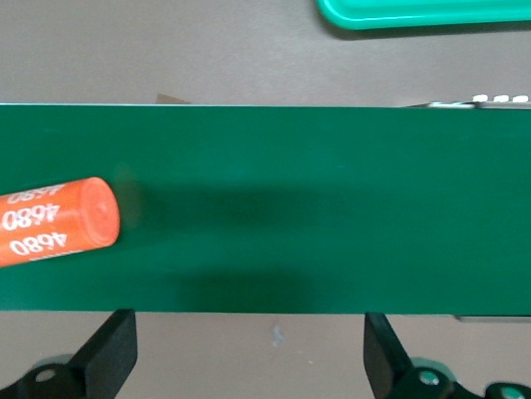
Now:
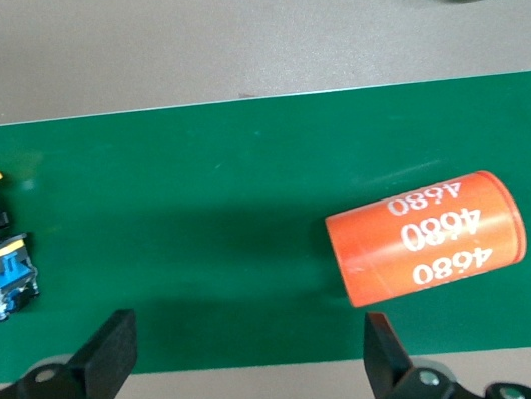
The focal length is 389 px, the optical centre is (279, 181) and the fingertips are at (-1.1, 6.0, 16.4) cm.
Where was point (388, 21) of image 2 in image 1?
[285, 47]
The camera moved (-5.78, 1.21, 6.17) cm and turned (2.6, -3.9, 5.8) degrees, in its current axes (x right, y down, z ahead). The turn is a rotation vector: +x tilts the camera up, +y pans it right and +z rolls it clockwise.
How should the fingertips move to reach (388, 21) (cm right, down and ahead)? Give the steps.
Match in image 1: (285, 47)
Lens distortion: small
Corrected for the turn = (285, 47) rotated by (-2.6, 3.9, -5.8) degrees = (299, 65)
Disparity in x = 299 - 388 = -89 px
Pixels from centre = 299 - 279 = 20 px
Depth = (focal length * move right - pixels from centre * move ahead) / disparity = (389 * (-5.78) - 20 * 6.17) / (-89) = (-2248.42 - 123.4) / (-89) = -2371.82 / (-89) = 26.6 cm
Right of the camera = (x - centre x) * depth / focal length = (388 - 279) * 26.6 / 389 = 7.5 cm
Down from the camera = (y - centre y) * depth / focal length = (21 - 181) * 26.6 / 389 = -10.9 cm
Offset = (right, down, depth) - fingertips = (7.5, -10.9, 26.6) - (-1.1, 6.0, 16.4) = (8.6, -16.9, 10.2) cm
Is that point where the fingertips would close? no
